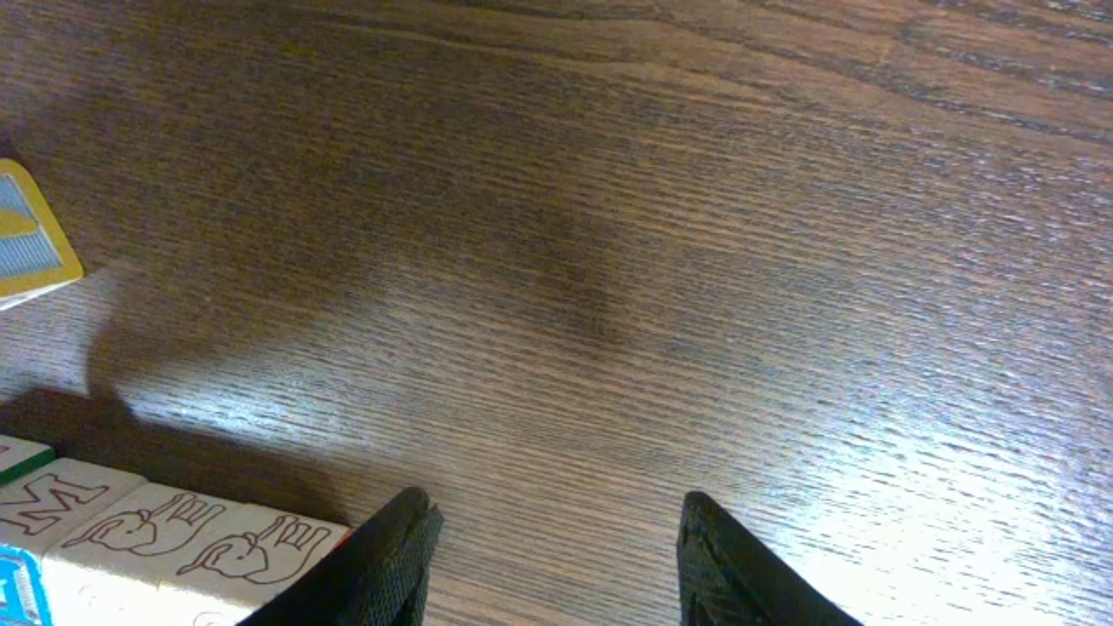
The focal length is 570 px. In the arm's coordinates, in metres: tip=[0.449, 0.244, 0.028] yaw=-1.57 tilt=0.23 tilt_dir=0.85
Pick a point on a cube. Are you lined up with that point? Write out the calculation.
Cube: pixel (53, 501)
Where the gripper would land: (578, 426)
Error right in the image ~ -0.132 m
Error up in the image ~ -0.026 m
Image right, in the arm's axes = (cos(yaw), sin(yaw)) = (cos(-1.57), sin(-1.57)) = (0.001, -1.000)
Image up, in the arm's axes = (-sin(yaw), cos(yaw)) = (1.000, 0.001)
Move = error right * image right + error up * image up = -0.132 * (0.001, -1.000) + (-0.026) * (1.000, 0.001) = (-0.026, 0.132) m
Target = tip + move = (0.449, 0.244) + (-0.026, 0.132) = (0.423, 0.376) m
Distance to move = sqrt((-0.026)**2 + 0.132**2) = 0.135 m
Lined up (within 0.02 m)? 0.135 >= 0.02, so no
